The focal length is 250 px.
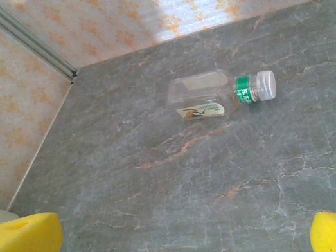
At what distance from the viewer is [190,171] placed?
14.95 inches

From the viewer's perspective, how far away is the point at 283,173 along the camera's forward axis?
30.2cm

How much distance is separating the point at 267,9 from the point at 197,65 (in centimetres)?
16.6

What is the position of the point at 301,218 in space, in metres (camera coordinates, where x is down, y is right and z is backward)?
(0.103, 0.149, -0.266)

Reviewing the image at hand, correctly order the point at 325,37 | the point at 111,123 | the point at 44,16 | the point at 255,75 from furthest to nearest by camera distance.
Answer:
the point at 44,16
the point at 111,123
the point at 325,37
the point at 255,75

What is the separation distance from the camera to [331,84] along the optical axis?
32.2cm

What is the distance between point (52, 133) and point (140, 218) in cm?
41.2

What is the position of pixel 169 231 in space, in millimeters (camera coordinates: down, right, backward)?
(148, 2, -350)

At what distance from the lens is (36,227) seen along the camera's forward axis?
0.081 meters

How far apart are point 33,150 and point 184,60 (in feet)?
1.724

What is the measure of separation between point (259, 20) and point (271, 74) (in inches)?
7.13

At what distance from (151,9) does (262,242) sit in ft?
1.605

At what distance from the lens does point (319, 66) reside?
1.133 ft

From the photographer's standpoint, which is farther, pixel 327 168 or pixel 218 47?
pixel 218 47

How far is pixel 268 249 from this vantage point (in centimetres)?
27.0

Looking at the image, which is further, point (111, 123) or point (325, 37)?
point (111, 123)

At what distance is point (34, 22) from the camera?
27.49 inches

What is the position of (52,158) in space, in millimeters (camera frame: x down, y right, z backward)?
(78, -275, -618)

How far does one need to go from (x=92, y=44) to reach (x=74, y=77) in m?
0.140

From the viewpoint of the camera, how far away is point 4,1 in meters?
0.659

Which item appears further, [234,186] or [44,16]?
[44,16]

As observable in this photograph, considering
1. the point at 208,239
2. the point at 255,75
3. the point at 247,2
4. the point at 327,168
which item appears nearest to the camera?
the point at 327,168

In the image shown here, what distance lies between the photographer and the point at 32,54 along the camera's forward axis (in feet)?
2.510
